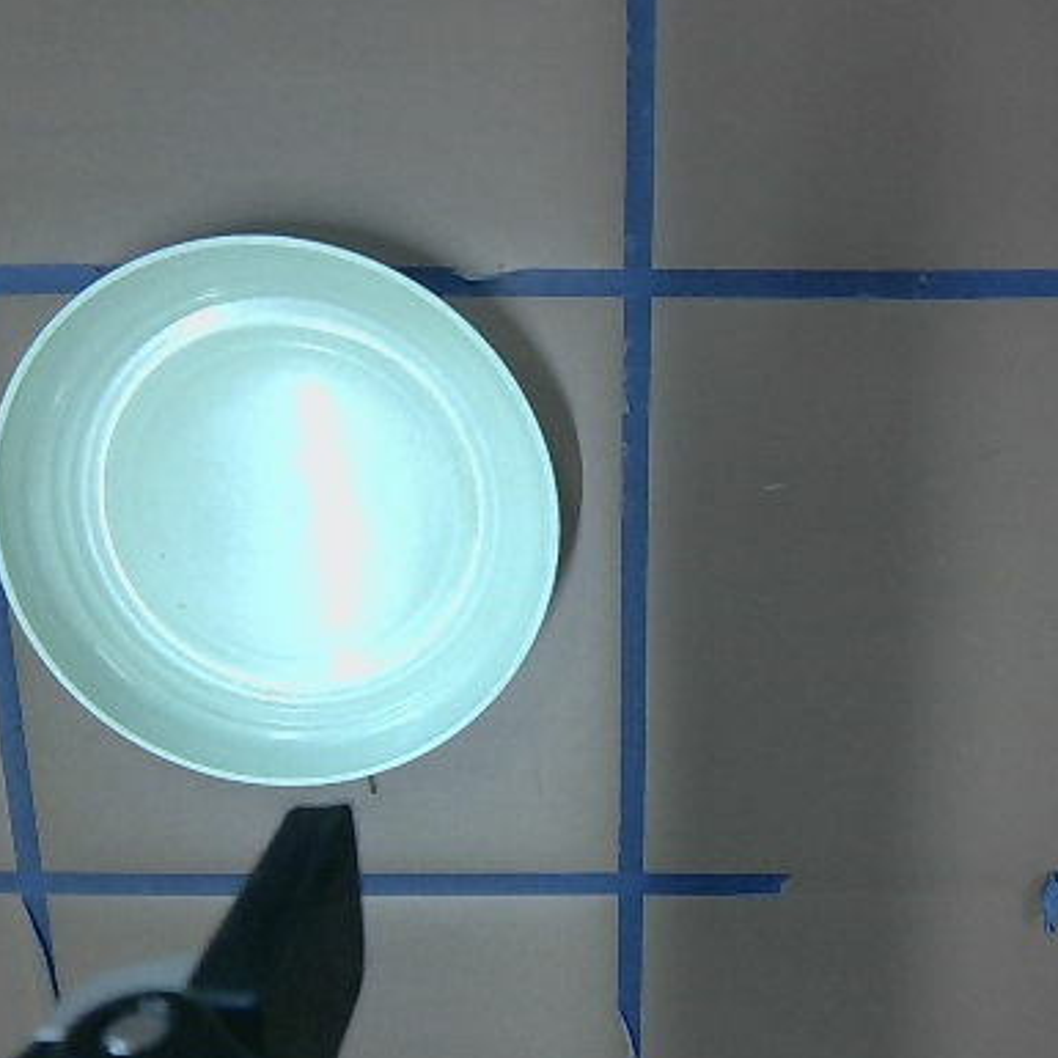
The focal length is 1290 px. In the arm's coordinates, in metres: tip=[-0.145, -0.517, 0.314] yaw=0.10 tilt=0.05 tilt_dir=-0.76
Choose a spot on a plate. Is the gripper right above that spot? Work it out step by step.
Plate: at (276, 507)
Where the gripper would land: (673, 422)
Error right in the picture: about -0.145 m
Error up in the picture: about -0.028 m
Picture right, in the arm's axes = (cos(yaw), sin(yaw)) = (cos(0.10), sin(0.10)) = (0.995, 0.100)
Picture up, in the arm's axes = (-sin(yaw), cos(yaw)) = (-0.100, 0.995)
Move = error right * picture right + error up * picture up = -0.145 * (0.995, 0.100) + (-0.028) * (-0.100, 0.995) = (-0.141, -0.042) m
New position = tip + move = (-0.145, -0.517) + (-0.141, -0.042) = (-0.286, -0.559) m
Distance to move = sqrt((-0.141)^2 + (-0.042)^2) = 0.147 m
Lined up (within 0.02 m)? 0.147 >= 0.02, so no
